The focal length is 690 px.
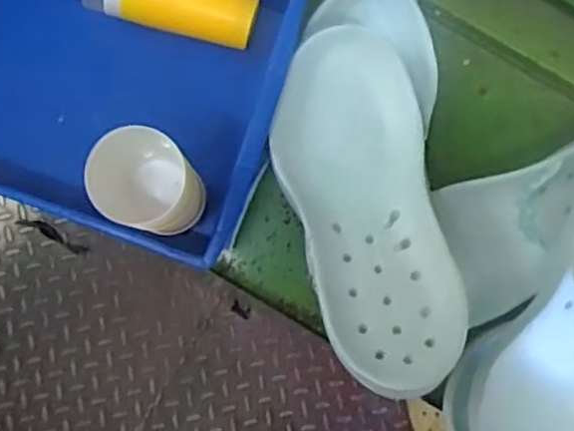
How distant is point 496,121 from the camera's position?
70.7 cm

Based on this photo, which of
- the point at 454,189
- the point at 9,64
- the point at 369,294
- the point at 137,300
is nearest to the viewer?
the point at 369,294

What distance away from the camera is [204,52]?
68.6 centimetres

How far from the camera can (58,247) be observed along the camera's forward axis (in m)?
1.14

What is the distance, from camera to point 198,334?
1123 millimetres

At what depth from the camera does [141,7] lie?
0.65 metres

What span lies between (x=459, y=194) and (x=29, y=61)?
0.48 meters

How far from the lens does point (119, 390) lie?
1.13 meters

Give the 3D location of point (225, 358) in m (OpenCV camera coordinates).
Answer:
(-0.099, 0.232, 1.121)

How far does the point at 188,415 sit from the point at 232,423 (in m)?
0.07

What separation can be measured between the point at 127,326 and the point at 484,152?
66.7 cm

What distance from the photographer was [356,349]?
1.828 feet

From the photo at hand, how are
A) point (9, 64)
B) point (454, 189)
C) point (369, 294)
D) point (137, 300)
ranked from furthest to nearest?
point (137, 300), point (9, 64), point (454, 189), point (369, 294)

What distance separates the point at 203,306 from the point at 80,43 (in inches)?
20.56

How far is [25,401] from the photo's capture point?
3.817 feet

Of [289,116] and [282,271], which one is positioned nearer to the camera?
[289,116]

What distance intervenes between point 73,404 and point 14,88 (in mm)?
608

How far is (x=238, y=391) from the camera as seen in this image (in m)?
1.12

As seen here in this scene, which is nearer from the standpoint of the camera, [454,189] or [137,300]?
[454,189]

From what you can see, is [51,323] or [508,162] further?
[51,323]

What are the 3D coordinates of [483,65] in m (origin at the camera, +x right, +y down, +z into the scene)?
(0.196, -0.150, 0.695)

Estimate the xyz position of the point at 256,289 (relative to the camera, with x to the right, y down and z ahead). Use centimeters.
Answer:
(-3.1, 7.6, 70.6)

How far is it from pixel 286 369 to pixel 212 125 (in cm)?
54.3
